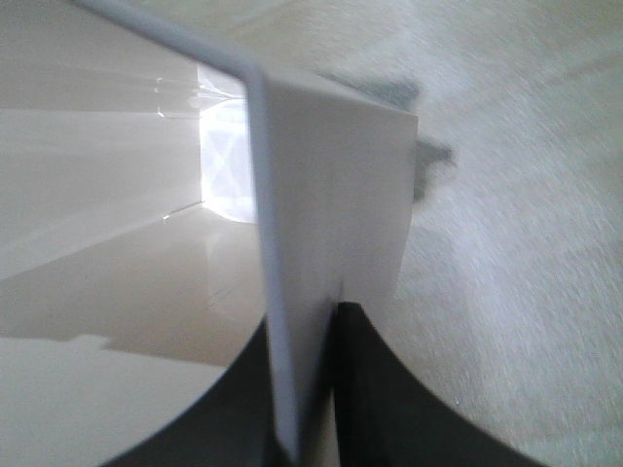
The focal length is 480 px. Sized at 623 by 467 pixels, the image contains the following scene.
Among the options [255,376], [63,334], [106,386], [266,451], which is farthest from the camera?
[63,334]

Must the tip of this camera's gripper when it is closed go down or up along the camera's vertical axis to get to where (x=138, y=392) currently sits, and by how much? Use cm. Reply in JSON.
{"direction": "down", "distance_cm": 6.2}

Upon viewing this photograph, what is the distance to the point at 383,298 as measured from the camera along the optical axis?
0.458 metres

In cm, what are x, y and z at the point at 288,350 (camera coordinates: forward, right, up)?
(9.4, -0.5, -2.6)

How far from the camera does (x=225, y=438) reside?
2.56 inches

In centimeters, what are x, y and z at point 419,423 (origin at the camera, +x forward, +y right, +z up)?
(6.9, 1.5, -2.9)

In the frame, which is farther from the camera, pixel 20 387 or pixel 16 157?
pixel 16 157

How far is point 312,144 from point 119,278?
0.374m

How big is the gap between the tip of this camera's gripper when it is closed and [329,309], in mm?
8

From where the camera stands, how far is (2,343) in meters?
0.316

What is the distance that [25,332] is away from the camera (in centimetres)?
33.4

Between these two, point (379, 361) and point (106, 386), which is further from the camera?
point (106, 386)

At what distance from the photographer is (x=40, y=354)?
317mm

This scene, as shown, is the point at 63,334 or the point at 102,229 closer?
the point at 63,334

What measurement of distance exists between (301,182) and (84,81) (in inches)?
12.04

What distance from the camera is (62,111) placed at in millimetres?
370

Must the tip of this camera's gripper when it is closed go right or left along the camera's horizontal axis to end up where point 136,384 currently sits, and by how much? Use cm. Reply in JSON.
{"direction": "left", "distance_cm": 9.4}

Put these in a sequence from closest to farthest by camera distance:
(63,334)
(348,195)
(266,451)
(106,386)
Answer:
(266,451) < (348,195) < (106,386) < (63,334)

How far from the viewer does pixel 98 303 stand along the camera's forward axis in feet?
1.237

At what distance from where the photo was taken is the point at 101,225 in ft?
1.425

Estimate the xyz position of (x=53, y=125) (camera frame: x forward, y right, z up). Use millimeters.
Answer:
(365, -194, 69)

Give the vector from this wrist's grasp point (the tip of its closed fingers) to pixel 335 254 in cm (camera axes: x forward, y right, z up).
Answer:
(-0.9, 0.5, 2.1)

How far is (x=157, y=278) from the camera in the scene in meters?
0.434

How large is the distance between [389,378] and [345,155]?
0.045 metres

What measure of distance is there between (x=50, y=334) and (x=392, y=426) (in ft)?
1.100

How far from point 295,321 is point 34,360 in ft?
0.927
